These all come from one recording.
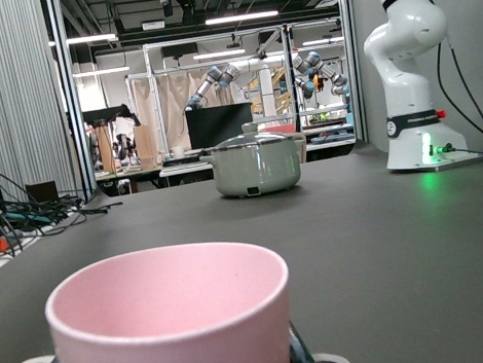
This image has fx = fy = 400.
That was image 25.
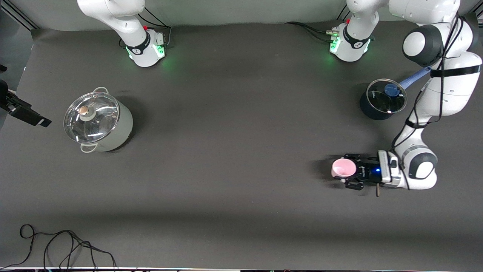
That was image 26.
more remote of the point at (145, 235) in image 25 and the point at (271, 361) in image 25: point at (145, 235) in image 25
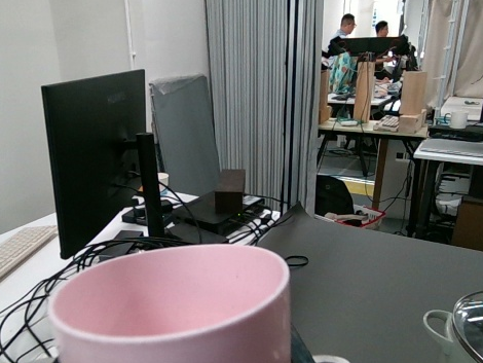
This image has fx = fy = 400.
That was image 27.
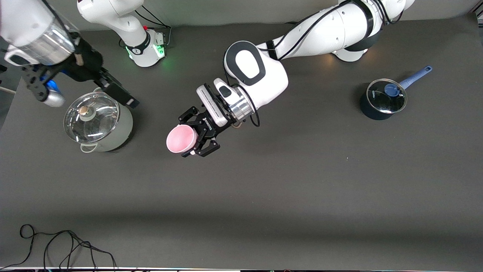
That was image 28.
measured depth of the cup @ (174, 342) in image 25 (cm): 9
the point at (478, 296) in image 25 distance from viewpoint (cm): 36
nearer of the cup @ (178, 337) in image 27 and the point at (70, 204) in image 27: cup @ (178, 337) in image 27
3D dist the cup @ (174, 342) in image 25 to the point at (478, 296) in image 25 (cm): 36
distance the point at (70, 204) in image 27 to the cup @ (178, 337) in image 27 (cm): 70
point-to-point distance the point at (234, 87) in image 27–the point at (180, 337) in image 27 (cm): 254
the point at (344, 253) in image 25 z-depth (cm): 52
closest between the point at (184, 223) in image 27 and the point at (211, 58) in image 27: point at (184, 223) in image 27
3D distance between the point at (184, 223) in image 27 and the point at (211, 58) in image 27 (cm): 171
